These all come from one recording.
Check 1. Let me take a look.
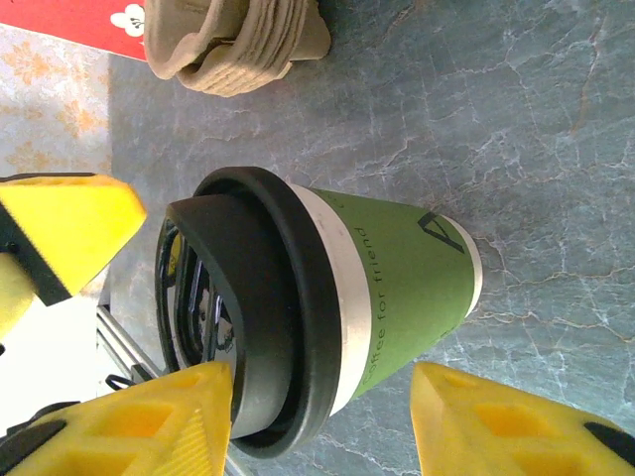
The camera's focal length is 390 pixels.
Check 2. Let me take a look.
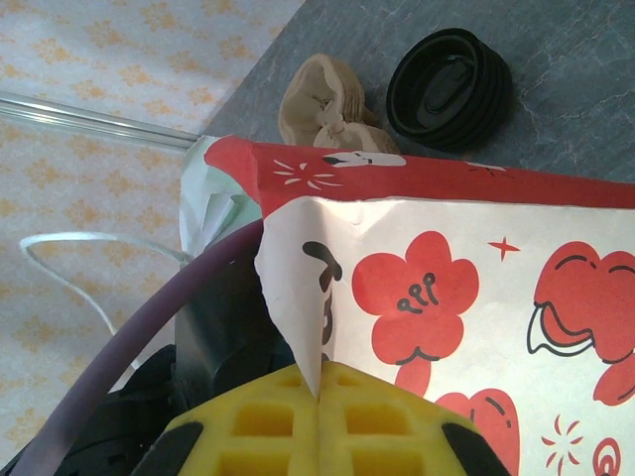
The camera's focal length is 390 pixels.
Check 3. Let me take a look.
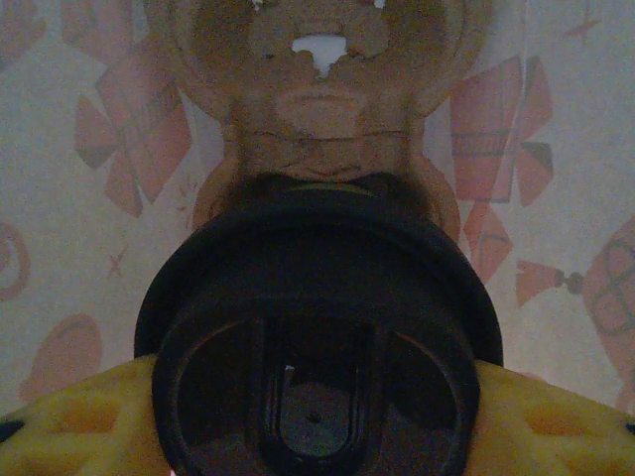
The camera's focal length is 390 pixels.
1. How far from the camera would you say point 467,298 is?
roughly 8.5 cm
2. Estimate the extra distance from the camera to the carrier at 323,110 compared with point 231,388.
roughly 3.5 cm
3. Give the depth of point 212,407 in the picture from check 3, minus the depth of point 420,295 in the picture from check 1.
-5.2 cm
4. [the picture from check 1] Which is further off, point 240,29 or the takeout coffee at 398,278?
point 240,29
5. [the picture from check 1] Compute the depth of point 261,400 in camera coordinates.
roughly 9.3 cm
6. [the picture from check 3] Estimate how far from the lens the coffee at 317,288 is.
roughly 6.5 cm
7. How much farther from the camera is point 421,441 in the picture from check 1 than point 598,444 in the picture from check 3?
2.6 cm
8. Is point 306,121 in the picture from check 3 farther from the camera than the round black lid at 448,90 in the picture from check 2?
no
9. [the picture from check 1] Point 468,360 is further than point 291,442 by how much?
roughly 8.4 cm
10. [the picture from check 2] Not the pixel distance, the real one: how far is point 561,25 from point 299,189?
roughly 30.7 cm
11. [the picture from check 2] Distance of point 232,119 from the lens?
roughly 73.1 cm
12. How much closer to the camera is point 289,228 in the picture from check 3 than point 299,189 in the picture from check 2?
2.5 cm
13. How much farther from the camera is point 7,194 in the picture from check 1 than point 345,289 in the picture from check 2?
6.0 cm
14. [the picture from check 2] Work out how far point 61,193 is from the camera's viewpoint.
roughly 70.6 cm
